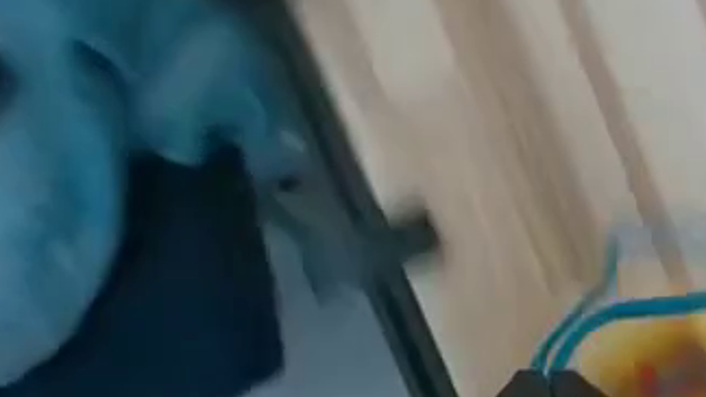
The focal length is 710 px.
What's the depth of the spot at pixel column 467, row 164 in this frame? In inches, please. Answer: 10.9 inches
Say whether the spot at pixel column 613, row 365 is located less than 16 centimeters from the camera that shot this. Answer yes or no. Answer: no
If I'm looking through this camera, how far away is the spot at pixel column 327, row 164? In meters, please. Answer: 0.306 meters
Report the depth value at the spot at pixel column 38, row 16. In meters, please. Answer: 0.507 meters
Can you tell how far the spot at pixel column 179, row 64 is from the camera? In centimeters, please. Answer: 53.8 centimeters
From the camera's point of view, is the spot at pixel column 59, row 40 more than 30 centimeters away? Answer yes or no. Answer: yes
